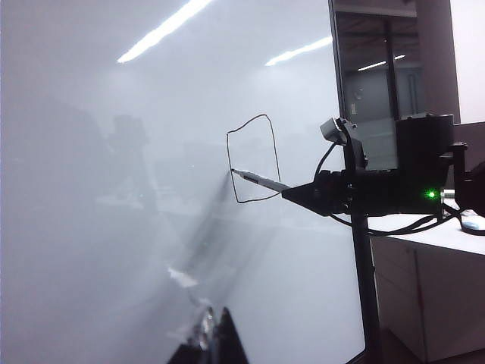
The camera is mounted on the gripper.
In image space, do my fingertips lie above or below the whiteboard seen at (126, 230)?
below
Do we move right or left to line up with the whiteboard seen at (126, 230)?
left
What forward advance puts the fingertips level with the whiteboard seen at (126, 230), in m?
0.296 m
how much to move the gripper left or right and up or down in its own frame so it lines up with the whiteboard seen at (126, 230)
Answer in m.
0.152 m to the left, 0.192 m down
